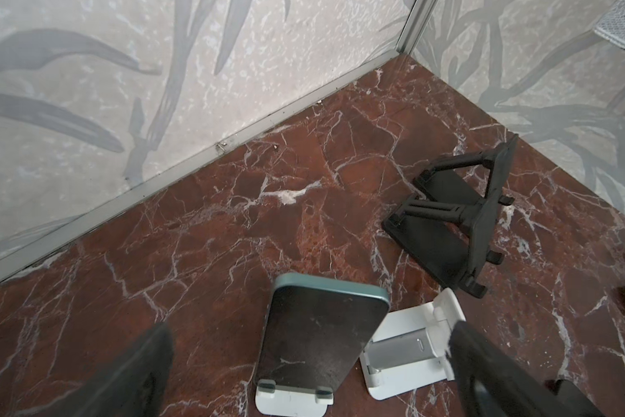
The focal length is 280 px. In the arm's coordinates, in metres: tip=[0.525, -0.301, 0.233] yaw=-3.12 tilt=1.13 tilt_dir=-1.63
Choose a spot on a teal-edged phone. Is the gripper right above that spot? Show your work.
Teal-edged phone: at (316, 356)
Going straight down, the gripper lands at: (278, 374)
Error right in the image ≈ 0.025 m
Error up in the image ≈ 0.008 m
Image right, in the arm's axes = (cos(yaw), sin(yaw)) = (cos(-3.12), sin(-3.12)) = (-1.000, -0.022)
Image up, in the arm's axes = (-sin(yaw), cos(yaw)) = (0.022, -1.000)
Move = error right * image right + error up * image up = 0.025 * (-1.000, -0.022) + 0.008 * (0.022, -1.000) = (-0.025, -0.009) m
Goal = tip + move = (0.525, -0.301) + (-0.025, -0.009) = (0.500, -0.310) m
Length of the move = sqrt((-0.025)^2 + (-0.009)^2) = 0.027 m
Lined up (within 0.02 m)? 0.027 >= 0.02, so no
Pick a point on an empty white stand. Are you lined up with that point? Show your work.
Empty white stand: at (402, 356)
Going straight down, the gripper lands at: (278, 374)
Error right in the image ≈ 0.110 m
Error up in the image ≈ 0.014 m
Image right, in the arm's axes = (cos(yaw), sin(yaw)) = (cos(-3.12), sin(-3.12)) = (-1.000, -0.022)
Image up, in the arm's axes = (-sin(yaw), cos(yaw)) = (0.022, -1.000)
Move = error right * image right + error up * image up = 0.110 * (-1.000, -0.022) + 0.014 * (0.022, -1.000) = (-0.110, -0.016) m
Goal = tip + move = (0.525, -0.301) + (-0.110, -0.016) = (0.415, -0.317) m
Length of the move = sqrt((-0.110)^2 + (-0.016)^2) = 0.111 m
Lined up (within 0.02 m)? 0.111 >= 0.02, so no
